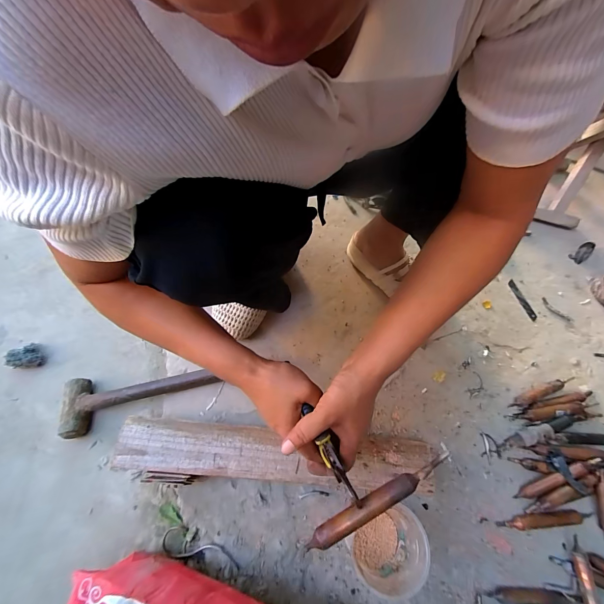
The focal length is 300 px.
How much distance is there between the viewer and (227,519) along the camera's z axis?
43.6 cm

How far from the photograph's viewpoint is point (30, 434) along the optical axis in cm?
52.2

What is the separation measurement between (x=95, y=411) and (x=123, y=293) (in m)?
0.354

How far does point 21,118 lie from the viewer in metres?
0.133

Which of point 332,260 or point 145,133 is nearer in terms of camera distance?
point 145,133

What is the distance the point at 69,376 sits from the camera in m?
0.571

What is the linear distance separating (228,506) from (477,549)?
381mm

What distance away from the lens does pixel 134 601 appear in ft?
1.059

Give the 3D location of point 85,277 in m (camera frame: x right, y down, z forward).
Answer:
(-0.224, -0.024, 0.316)

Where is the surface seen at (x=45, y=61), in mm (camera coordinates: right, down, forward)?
(-106, -99, 130)

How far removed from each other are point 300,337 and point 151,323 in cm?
30.1

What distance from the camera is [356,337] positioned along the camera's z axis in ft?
1.883

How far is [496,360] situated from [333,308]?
0.334 metres

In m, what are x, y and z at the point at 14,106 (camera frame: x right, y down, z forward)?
(-0.120, -0.081, 0.131)

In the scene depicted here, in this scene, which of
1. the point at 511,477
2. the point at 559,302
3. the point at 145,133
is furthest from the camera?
the point at 559,302

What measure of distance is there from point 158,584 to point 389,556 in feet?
0.929

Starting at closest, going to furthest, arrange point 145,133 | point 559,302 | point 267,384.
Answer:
point 145,133, point 267,384, point 559,302

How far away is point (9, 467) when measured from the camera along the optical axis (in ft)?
1.591

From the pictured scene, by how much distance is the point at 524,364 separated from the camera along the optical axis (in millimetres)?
564

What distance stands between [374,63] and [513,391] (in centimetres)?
58.8

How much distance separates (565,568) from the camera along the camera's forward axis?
1.343ft

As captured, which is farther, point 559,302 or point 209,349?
point 559,302

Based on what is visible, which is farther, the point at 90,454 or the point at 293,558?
the point at 90,454
